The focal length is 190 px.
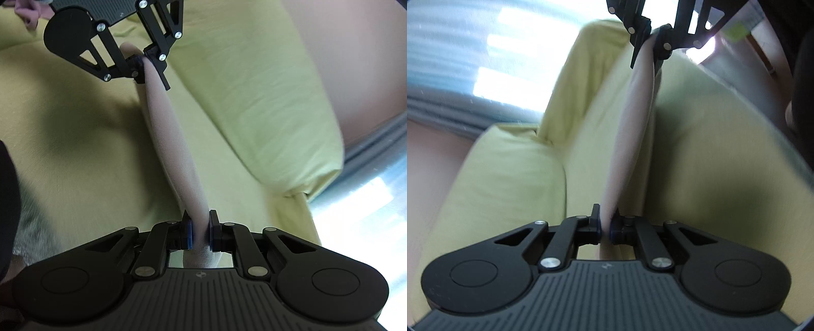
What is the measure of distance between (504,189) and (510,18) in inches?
29.45

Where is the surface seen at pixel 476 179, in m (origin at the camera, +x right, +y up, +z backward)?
(-0.435, -0.041, -0.535)

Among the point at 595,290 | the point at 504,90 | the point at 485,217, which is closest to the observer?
the point at 595,290

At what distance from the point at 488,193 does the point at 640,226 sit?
0.568m

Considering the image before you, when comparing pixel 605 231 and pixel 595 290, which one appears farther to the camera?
pixel 605 231

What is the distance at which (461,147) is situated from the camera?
89.1 cm

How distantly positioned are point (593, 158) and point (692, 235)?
1.416ft

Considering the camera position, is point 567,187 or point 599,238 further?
point 567,187

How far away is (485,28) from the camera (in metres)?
0.580

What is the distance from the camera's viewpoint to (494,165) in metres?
0.615

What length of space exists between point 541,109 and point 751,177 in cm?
94.0

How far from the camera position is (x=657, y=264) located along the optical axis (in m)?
0.060

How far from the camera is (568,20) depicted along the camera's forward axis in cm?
65.2

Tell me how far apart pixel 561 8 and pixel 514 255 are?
3.015 ft

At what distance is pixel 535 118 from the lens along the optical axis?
2.964 ft

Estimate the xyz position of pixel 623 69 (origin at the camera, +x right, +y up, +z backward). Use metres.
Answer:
(0.048, 0.283, -0.505)

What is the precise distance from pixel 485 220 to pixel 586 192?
0.298 metres

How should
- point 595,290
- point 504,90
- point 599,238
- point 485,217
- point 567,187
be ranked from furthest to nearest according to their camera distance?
point 504,90 > point 567,187 > point 485,217 > point 599,238 > point 595,290

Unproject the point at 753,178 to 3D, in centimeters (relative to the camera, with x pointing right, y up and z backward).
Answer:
(12.4, -0.9, -12.8)

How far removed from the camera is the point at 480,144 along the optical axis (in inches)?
27.39

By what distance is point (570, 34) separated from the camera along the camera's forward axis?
696 millimetres

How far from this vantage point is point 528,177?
2.081 feet

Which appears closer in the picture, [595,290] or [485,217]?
[595,290]
